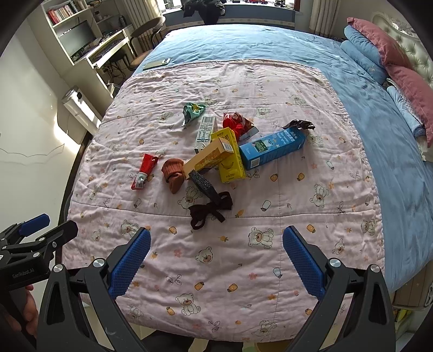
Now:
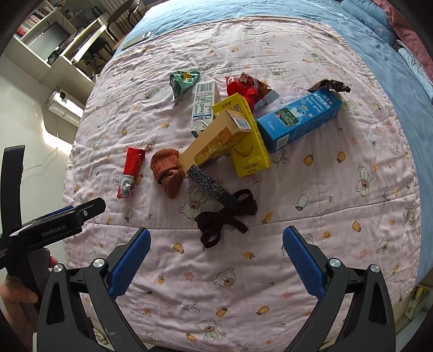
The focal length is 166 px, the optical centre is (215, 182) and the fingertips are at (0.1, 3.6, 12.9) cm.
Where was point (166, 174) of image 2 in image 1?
[172, 175]
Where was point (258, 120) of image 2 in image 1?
[240, 147]
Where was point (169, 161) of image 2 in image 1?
[176, 166]
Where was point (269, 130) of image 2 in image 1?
[246, 154]
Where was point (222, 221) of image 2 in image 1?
[207, 211]
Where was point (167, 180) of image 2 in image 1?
[173, 179]
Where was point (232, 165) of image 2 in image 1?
[219, 174]
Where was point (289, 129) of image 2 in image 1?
[260, 154]
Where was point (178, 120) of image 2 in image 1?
[185, 140]
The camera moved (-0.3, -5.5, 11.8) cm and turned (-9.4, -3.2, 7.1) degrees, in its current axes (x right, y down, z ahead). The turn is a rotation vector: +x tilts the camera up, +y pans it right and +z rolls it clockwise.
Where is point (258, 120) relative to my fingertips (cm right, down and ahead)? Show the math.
Match in image 1: (240, 147)
Lens distortion: too large to triangulate
Depth ≈ 24.1 cm
Right of the camera ≈ 6.7 cm
Down from the camera ≈ -9.6 cm
From the fingertips = (right, down, depth) - fingertips = (6.7, -9.6, 24.1) - (0.1, 3.6, 12.9) = (6.6, -13.2, 11.2) cm
Between the fingers? no
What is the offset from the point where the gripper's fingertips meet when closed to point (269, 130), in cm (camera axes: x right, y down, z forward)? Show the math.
Match in image 1: (246, 154)
Lens distortion: too large to triangulate
Depth ≈ 23.2 cm
Right of the camera ≈ 8.1 cm
Down from the camera ≈ -7.7 cm
From the fingertips = (right, down, depth) - fingertips = (8.1, -7.7, 23.2) - (0.1, 3.6, 12.9) = (8.0, -11.3, 10.3) cm
Between the fingers? no
